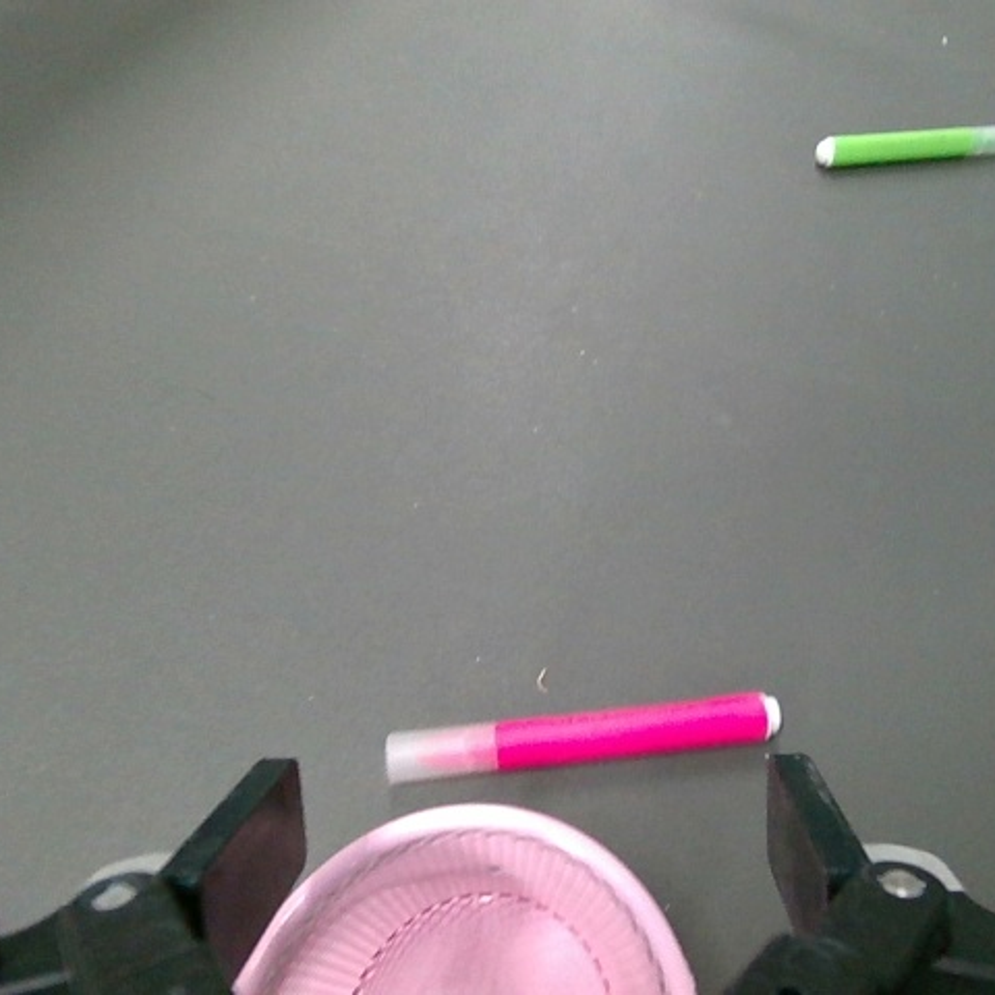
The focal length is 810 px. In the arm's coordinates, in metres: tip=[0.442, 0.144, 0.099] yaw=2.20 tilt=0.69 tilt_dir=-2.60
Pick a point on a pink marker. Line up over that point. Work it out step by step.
Pink marker: at (583, 736)
Spot straight below the gripper: (538, 817)
Offset right in the image: about 0.015 m
Offset up in the image: about 0.046 m
Image right, in the arm's axes = (cos(yaw), sin(yaw)) = (cos(2.20), sin(2.20)) = (-0.589, 0.808)
Image up, in the arm's axes = (-sin(yaw), cos(yaw)) = (-0.808, -0.589)
Move = offset right * image right + offset up * image up = 0.015 * (-0.589, 0.808) + 0.046 * (-0.808, -0.589) = (-0.046, -0.015) m
Goal = tip + move = (0.442, 0.144) + (-0.046, -0.015) = (0.396, 0.129) m
Length of the move = sqrt((-0.046)^2 + (-0.015)^2) = 0.048 m
Lined up to begin with (within 0.02 m)? 0.048 >= 0.02, so no
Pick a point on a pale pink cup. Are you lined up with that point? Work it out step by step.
Pale pink cup: at (469, 913)
Spot straight below the gripper: (538, 817)
Offset right in the image: about -0.019 m
Offset up in the image: about -0.008 m
Image right, in the arm's axes = (cos(yaw), sin(yaw)) = (cos(2.20), sin(2.20)) = (-0.589, 0.808)
Image up, in the arm's axes = (-sin(yaw), cos(yaw)) = (-0.808, -0.589)
Move = offset right * image right + offset up * image up = -0.019 * (-0.589, 0.808) + (-0.008) * (-0.808, -0.589) = (0.018, -0.011) m
Goal = tip + move = (0.442, 0.144) + (0.018, -0.011) = (0.460, 0.133) m
Length of the move = sqrt(0.018^2 + (-0.011)^2) = 0.021 m
Lined up (within 0.02 m)? 0.021 >= 0.02, so no
